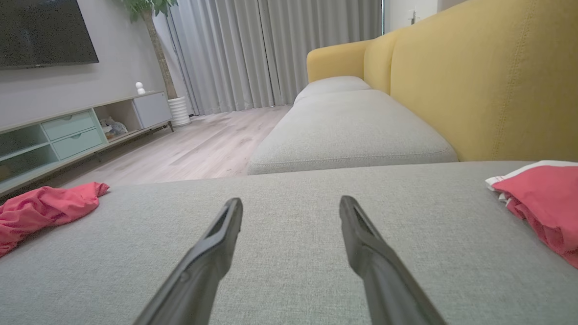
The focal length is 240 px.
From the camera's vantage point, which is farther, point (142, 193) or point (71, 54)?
point (71, 54)

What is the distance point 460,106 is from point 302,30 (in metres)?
3.196

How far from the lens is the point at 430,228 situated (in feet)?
0.845

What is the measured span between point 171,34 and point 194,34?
1.187 feet

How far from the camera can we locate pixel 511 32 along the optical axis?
466 mm

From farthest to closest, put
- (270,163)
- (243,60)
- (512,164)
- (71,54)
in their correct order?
(243,60), (71,54), (270,163), (512,164)

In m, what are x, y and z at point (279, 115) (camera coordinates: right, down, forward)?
(-0.112, -0.556, 2.969)

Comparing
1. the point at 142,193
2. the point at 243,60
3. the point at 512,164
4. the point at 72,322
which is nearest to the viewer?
the point at 72,322

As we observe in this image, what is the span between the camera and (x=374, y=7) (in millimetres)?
3159

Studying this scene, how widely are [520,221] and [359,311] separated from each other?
21.5 cm

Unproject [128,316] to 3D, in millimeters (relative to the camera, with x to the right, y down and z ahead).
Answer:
(-149, 143, 207)

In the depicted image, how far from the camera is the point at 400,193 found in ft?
1.097

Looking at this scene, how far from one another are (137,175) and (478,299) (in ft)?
6.531

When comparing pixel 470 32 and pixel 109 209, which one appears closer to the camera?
pixel 109 209

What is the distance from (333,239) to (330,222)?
0.032 meters

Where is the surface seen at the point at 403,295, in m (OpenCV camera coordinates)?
(0.031, 0.036, 0.061)

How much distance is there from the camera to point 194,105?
395.9 cm

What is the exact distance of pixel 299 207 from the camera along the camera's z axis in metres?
0.327

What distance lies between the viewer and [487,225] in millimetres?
253

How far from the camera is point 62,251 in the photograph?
317mm

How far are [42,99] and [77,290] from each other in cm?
259.0

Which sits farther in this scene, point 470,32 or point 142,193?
point 470,32

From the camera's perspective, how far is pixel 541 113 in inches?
18.26
